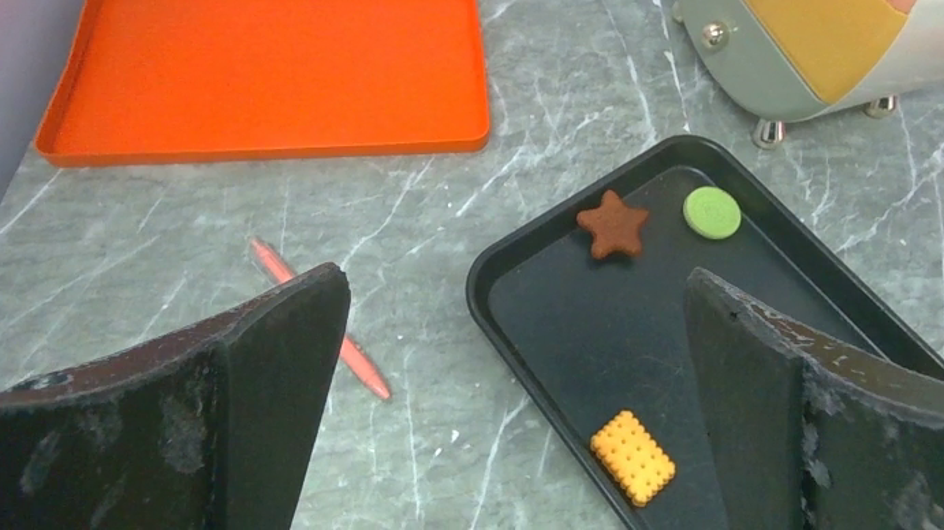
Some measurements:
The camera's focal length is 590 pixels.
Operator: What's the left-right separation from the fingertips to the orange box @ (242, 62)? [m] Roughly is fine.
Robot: Left 0.24 metres
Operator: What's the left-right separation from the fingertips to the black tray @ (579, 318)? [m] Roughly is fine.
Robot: Right 0.03 metres
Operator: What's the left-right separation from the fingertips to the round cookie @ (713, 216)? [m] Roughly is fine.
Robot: Right 0.14 metres
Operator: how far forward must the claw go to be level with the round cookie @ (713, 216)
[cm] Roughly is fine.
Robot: 20 centimetres
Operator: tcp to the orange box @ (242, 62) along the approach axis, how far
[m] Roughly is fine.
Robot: 0.31 metres
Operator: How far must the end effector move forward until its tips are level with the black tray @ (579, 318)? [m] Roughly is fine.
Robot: 0.12 metres
